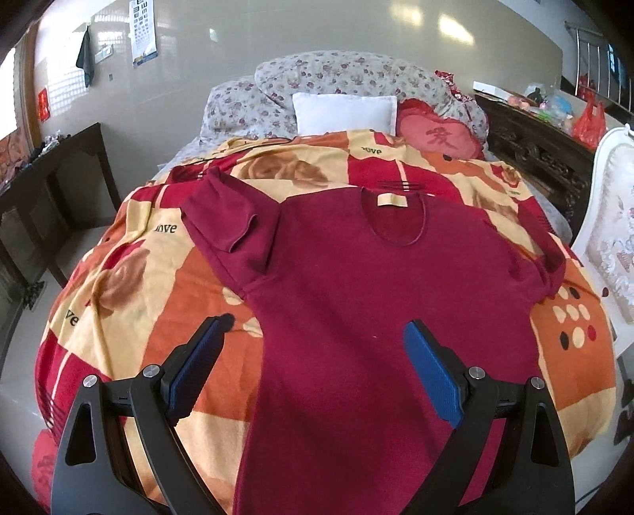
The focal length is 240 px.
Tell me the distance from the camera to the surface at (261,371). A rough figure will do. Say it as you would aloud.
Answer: twenty-two centimetres
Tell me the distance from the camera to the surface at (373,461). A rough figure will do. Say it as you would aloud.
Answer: fifteen centimetres
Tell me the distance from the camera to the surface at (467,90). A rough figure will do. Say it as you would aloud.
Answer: one hundred two centimetres
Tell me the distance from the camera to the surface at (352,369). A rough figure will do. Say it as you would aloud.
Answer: twenty-one centimetres
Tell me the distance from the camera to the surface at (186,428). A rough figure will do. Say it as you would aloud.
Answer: seventeen centimetres
